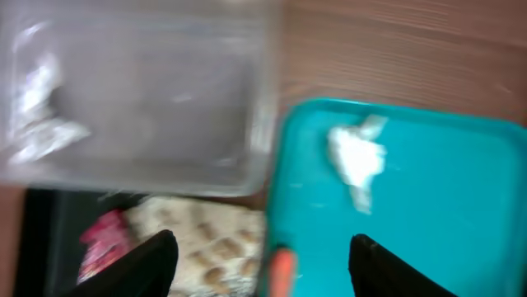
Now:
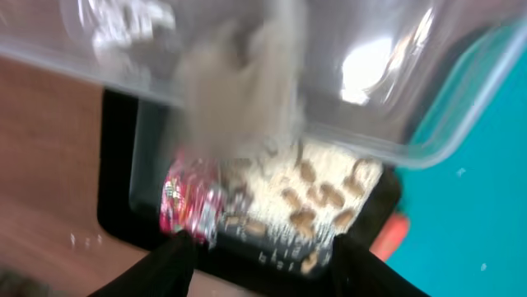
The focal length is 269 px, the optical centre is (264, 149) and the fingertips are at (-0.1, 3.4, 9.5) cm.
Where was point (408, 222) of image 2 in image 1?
[295, 257]
